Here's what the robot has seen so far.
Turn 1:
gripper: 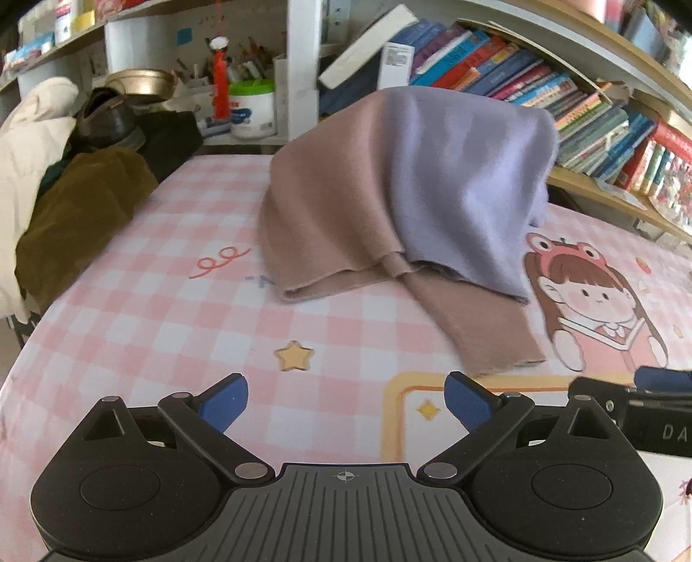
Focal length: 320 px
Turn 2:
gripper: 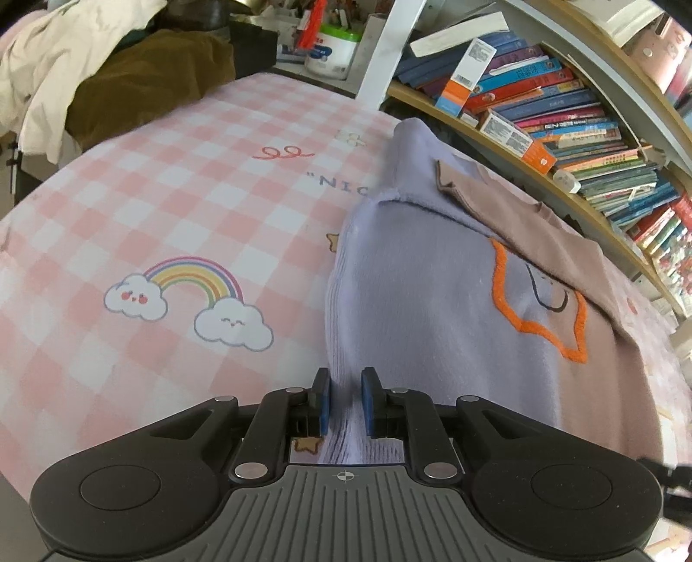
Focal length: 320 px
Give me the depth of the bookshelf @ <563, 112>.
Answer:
It's roughly 40.1 cm from the lens.
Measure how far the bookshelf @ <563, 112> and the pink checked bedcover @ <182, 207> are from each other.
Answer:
Somewhere around 59.4 cm.
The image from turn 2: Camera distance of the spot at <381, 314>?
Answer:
Around 19.1 cm.
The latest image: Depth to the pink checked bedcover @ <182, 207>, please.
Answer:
It's roughly 20.6 cm from the lens.
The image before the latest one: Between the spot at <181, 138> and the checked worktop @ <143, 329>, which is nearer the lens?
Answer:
The checked worktop @ <143, 329> is the nearer one.
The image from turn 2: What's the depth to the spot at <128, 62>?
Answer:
The camera is 22.5 cm from the spot at <128, 62>.
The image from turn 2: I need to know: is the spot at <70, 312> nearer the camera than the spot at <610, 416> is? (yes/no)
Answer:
yes
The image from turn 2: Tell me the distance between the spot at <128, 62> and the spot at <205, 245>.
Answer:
About 27.9 cm.
